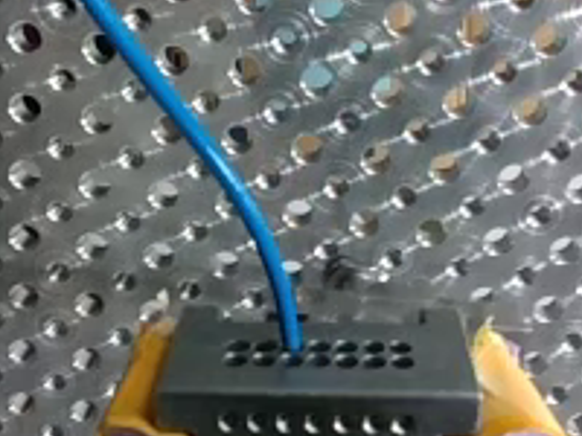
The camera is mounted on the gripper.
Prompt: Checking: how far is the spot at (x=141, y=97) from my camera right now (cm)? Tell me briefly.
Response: The spot at (x=141, y=97) lies at roughly 25.0 centimetres from the camera.

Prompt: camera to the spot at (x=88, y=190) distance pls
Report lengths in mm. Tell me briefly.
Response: The camera sees the spot at (x=88, y=190) at a depth of 261 millimetres.

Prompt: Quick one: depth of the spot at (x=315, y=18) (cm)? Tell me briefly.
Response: From the lens, the spot at (x=315, y=18) is about 23.7 centimetres away.

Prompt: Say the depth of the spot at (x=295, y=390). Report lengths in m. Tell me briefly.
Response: The range from the camera to the spot at (x=295, y=390) is 0.107 metres.

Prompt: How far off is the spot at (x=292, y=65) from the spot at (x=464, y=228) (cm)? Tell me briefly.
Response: Measured point to point, the spot at (x=464, y=228) and the spot at (x=292, y=65) are 7.0 centimetres apart.

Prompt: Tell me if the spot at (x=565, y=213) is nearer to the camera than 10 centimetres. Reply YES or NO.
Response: NO

